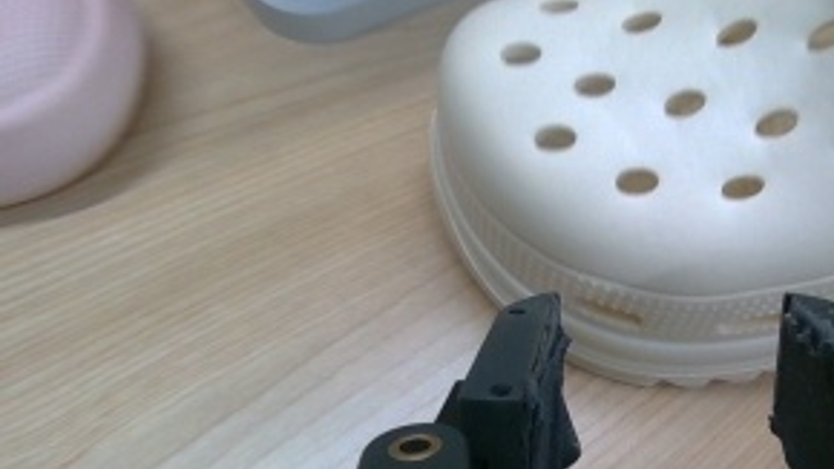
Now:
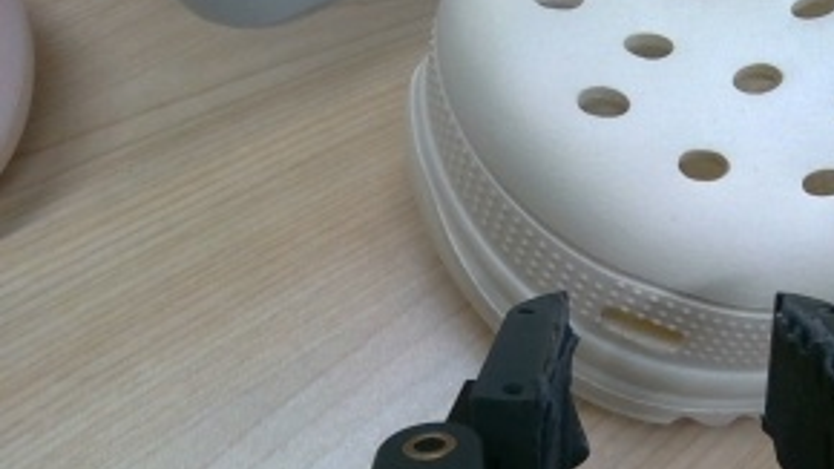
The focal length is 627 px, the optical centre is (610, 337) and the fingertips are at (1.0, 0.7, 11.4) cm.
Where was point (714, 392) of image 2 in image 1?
[686, 361]
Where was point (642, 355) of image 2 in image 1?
[613, 333]
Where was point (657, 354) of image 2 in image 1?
[625, 332]
